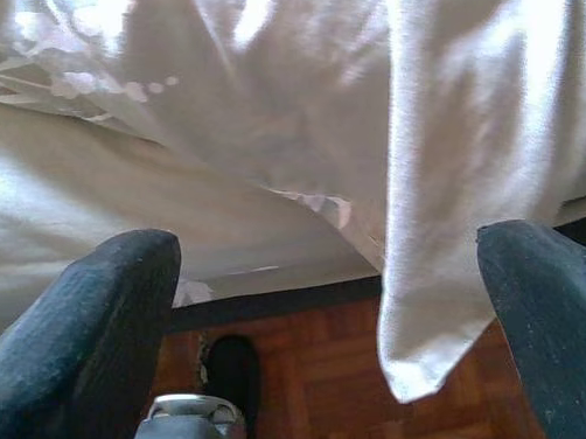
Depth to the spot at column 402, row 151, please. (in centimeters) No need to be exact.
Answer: 14cm
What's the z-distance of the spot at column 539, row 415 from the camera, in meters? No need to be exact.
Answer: 0.08m
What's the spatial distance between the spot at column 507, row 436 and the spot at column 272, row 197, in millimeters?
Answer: 646mm
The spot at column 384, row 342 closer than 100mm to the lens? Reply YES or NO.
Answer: NO
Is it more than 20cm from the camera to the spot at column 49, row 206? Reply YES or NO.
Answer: YES
